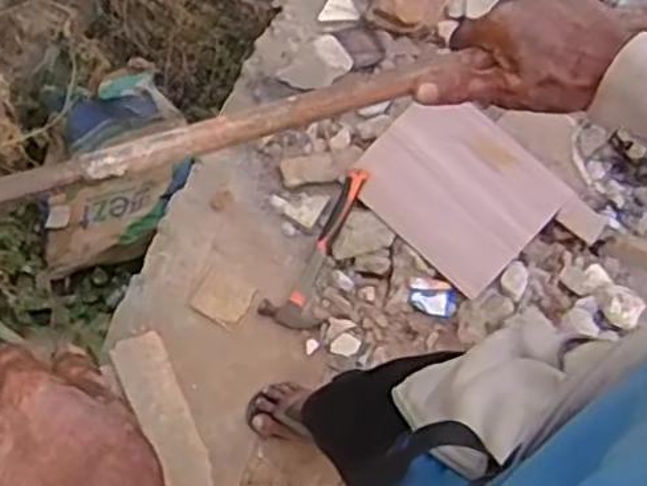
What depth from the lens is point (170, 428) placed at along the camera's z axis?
4.648 ft

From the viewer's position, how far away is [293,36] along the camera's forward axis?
5.835 feet

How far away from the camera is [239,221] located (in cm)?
160.9

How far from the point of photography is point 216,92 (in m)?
2.14

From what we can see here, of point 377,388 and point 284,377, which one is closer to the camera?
point 377,388

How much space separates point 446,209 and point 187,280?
0.50m

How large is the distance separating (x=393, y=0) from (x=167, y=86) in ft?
2.38

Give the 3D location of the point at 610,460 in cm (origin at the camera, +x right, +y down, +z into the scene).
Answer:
(10.7, 8.1, 31.4)

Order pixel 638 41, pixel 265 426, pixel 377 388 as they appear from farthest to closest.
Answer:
pixel 265 426 → pixel 377 388 → pixel 638 41

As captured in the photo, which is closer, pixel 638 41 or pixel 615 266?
pixel 638 41

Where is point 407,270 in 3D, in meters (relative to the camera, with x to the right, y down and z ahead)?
(0.156, 0.050, 1.542)

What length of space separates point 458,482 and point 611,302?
3.530ft

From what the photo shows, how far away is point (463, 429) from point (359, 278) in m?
1.06

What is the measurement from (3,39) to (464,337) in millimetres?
1159

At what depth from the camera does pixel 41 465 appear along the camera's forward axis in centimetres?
37.4

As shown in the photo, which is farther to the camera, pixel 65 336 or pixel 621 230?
pixel 65 336

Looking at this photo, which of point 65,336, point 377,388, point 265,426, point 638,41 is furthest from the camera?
point 65,336

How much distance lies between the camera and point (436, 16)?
1.70 meters

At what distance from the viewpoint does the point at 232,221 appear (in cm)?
160.8

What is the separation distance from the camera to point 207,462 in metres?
1.40

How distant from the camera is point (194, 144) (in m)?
0.52

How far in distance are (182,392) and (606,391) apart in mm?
1167

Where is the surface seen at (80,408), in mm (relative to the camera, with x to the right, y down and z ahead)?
(-115, 78, 389)
